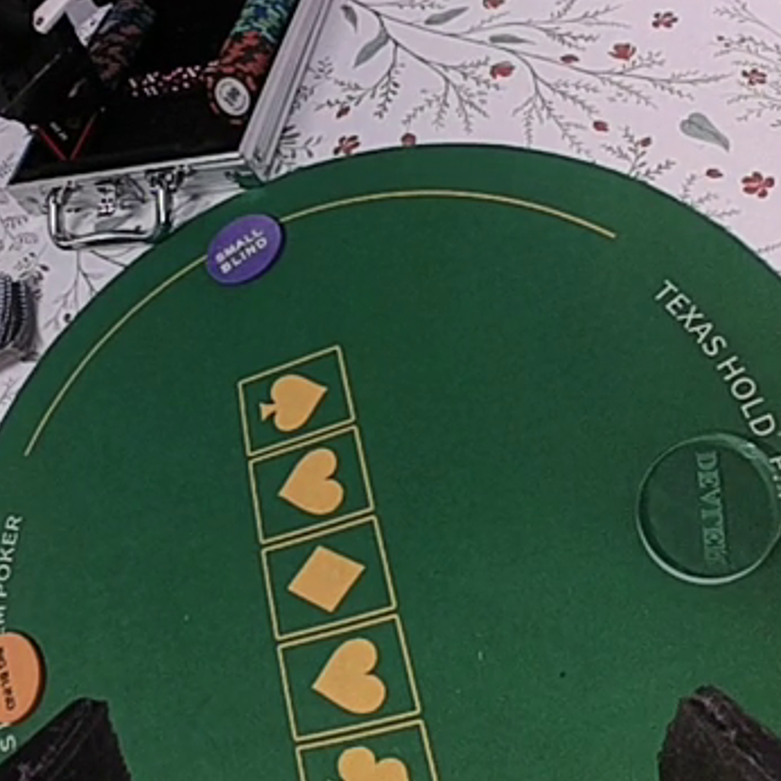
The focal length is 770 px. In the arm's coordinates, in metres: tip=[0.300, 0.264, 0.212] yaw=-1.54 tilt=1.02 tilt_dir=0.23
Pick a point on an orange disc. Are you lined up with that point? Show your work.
Orange disc: pixel (10, 662)
Where the gripper would land, going straight down: (554, 752)
Offset right in the image ≈ -0.267 m
Offset up in the image ≈ 0.039 m
Image right, in the arm's axes = (cos(yaw), sin(yaw)) = (cos(-1.54), sin(-1.54)) = (0.031, -1.000)
Image up, in the arm's axes = (-sin(yaw), cos(yaw)) = (1.000, 0.031)
Move = offset right * image right + offset up * image up = -0.267 * (0.031, -1.000) + 0.039 * (1.000, 0.031) = (0.031, 0.268) m
Goal = tip + move = (0.300, 0.264) + (0.031, 0.268) = (0.331, 0.532) m
Length of the move = sqrt(0.031^2 + 0.268^2) = 0.270 m
Lined up (within 0.02 m)? 0.270 >= 0.02, so no
